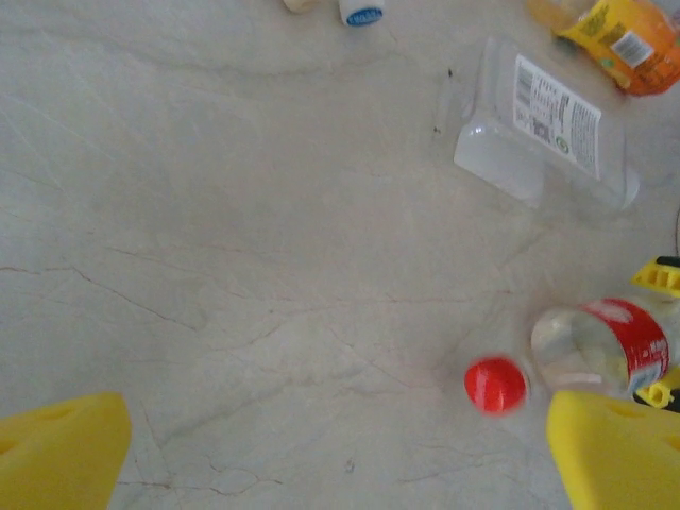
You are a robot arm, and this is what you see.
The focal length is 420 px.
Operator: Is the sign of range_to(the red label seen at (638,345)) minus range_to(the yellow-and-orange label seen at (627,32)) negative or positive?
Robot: negative
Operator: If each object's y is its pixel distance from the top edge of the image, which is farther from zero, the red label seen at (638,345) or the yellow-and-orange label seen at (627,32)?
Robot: the red label
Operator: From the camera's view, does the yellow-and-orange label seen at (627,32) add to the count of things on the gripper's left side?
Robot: no
